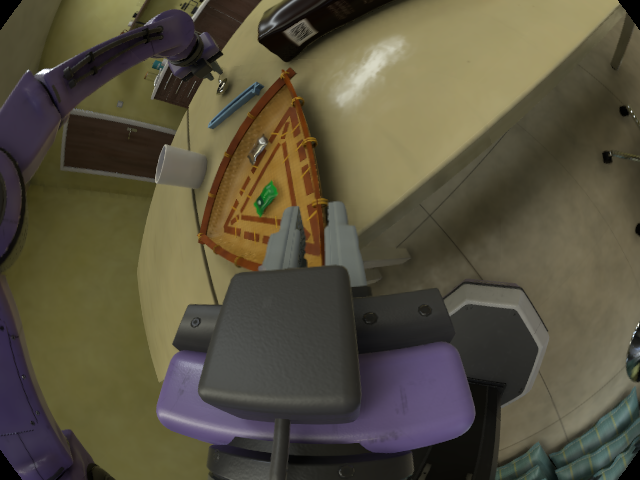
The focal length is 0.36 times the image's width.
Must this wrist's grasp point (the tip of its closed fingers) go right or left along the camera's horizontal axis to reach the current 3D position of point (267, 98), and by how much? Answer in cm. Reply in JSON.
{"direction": "left", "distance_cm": 6.5}

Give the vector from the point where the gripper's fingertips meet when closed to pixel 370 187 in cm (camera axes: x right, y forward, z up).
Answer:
(4.5, 3.1, 3.2)

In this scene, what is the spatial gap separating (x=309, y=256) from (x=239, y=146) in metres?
0.197

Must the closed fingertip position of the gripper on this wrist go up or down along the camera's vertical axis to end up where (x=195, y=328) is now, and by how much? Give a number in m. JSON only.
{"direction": "down", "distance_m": 0.044}

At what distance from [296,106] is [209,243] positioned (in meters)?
0.226

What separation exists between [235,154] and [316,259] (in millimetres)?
205

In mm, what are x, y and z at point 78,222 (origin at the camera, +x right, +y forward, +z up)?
(-3221, 1850, 233)

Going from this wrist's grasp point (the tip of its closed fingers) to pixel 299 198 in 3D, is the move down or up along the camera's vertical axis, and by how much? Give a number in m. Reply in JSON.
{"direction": "up", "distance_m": 0.030}

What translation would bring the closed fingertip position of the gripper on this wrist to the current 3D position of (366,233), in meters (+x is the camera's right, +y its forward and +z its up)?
(0.043, 0.041, -0.007)

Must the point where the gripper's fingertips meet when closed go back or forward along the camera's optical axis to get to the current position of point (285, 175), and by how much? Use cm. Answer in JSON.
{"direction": "forward", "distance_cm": 9.5}

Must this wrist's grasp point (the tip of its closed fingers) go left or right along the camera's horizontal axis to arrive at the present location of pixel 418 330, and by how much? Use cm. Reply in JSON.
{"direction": "right", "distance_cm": 3.1}

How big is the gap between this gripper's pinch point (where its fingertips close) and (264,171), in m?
0.157

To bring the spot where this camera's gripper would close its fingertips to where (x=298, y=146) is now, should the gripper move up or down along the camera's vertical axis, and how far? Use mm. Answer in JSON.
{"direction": "up", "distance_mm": 91}

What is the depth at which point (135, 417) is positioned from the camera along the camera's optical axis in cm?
115.7

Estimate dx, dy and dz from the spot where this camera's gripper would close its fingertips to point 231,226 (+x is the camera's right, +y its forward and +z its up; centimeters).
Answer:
(-12.9, 16.6, 0.7)

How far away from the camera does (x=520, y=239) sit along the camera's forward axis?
65.2 cm

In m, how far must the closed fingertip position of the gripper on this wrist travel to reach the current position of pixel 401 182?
0.076

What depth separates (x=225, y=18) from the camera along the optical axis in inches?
54.48

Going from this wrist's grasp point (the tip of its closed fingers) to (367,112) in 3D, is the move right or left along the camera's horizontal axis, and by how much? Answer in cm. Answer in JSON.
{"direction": "right", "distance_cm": 4.7}

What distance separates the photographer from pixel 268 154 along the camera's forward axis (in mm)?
277
